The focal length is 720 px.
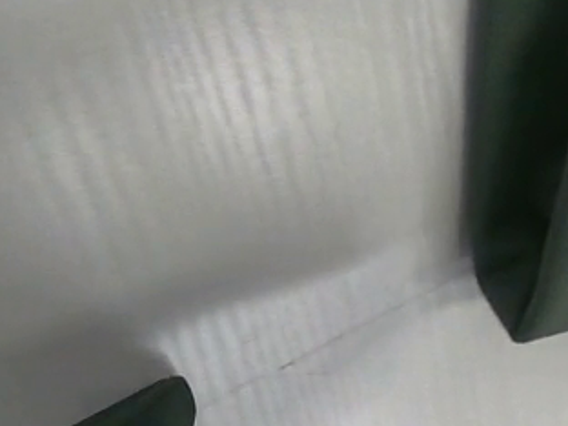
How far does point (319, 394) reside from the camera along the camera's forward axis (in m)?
0.166

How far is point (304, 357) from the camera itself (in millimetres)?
162

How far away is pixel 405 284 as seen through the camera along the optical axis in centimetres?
17.0

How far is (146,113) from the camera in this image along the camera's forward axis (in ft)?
0.452

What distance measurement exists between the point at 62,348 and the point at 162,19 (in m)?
0.063

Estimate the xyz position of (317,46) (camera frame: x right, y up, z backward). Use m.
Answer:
(0.007, 0.032, -0.149)

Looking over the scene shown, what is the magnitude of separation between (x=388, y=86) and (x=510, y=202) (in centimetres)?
4.4

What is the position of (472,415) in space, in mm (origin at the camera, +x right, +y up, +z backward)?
(52, -57, -190)

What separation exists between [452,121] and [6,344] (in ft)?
0.341

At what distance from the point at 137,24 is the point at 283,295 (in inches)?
2.37

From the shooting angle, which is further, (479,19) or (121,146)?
(479,19)

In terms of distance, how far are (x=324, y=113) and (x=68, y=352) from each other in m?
0.069

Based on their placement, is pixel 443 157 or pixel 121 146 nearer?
pixel 121 146

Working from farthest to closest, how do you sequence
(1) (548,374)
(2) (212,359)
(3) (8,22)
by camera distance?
(1) (548,374)
(2) (212,359)
(3) (8,22)

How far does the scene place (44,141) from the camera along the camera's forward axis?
0.432 feet

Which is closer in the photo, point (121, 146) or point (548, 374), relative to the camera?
point (121, 146)

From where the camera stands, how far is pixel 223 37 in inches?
5.55

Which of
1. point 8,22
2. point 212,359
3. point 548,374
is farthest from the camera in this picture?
point 548,374

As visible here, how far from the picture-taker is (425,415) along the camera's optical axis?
0.597ft

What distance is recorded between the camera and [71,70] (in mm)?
132

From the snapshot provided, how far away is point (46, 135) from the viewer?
0.132 metres

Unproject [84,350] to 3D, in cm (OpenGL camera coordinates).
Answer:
(-3.8, -2.7, -14.1)

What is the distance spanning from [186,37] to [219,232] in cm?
3.7
